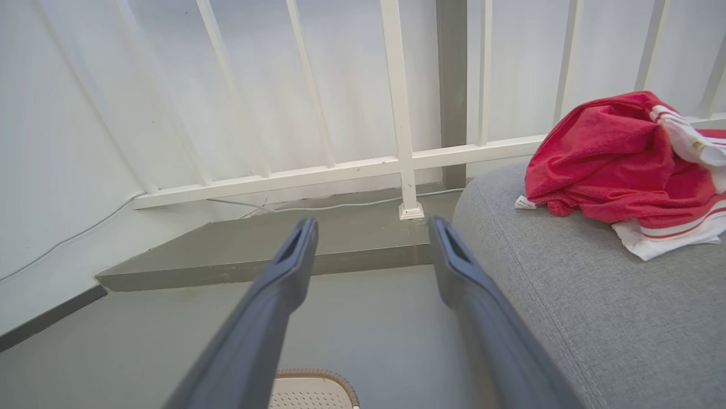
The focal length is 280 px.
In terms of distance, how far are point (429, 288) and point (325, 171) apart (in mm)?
414

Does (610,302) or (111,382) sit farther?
(111,382)

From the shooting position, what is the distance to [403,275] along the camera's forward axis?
74.2cm

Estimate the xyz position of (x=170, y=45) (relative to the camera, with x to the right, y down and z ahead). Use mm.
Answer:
(-601, -498, 848)

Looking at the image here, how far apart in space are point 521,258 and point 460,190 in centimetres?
64.1

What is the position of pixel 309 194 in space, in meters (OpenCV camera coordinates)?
(-0.207, -0.037, 1.107)

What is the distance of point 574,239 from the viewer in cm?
28.8

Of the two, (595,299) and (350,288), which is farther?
(350,288)

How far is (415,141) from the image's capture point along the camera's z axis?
1005mm

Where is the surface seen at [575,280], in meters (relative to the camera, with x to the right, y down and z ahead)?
(0.201, 0.072, 0.255)

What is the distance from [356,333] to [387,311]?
0.288ft

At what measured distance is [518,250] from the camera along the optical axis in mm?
318

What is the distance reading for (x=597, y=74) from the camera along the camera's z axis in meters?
0.859

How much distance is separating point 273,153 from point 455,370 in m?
0.888

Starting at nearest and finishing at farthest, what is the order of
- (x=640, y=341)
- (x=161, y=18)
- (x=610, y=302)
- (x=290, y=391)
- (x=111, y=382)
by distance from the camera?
(x=640, y=341) < (x=610, y=302) < (x=290, y=391) < (x=111, y=382) < (x=161, y=18)

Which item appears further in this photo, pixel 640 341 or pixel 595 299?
pixel 595 299

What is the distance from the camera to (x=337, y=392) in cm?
40.5

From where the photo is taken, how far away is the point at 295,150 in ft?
3.396

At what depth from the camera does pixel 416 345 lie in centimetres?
57.4

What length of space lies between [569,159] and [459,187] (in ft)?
2.319

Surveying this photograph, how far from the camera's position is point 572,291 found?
250 millimetres

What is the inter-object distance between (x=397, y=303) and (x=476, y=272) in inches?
24.86

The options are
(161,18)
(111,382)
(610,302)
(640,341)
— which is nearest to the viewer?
(640,341)
